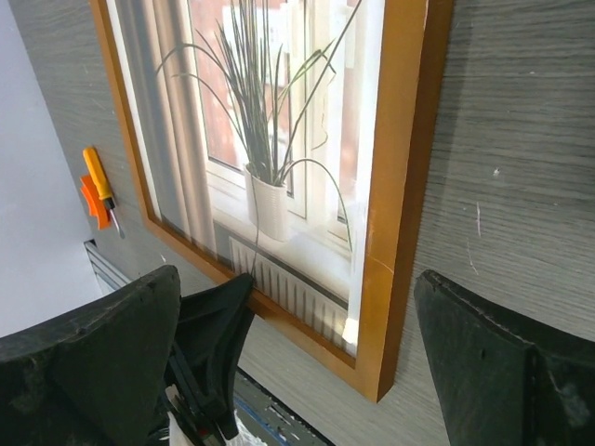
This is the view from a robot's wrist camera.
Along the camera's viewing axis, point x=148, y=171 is 436 millimetres out.
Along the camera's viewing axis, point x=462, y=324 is 103 millimetres out.
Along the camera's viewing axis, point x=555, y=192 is 158 millimetres out.
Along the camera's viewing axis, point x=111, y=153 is 525 millimetres out.
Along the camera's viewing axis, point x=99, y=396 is 91 millimetres out.
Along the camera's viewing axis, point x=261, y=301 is 341 millimetres out.
